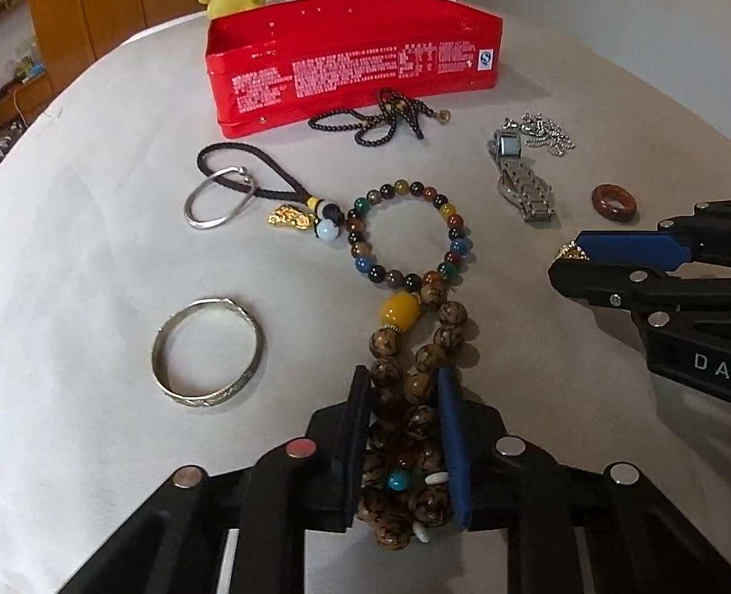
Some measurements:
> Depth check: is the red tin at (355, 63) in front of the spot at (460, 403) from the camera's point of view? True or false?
False
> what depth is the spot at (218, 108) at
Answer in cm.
23.9 cm
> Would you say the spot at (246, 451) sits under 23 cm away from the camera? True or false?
True
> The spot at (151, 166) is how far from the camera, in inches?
9.5 in
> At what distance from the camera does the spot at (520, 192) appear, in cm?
18.7 cm
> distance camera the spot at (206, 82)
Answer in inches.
13.6 in
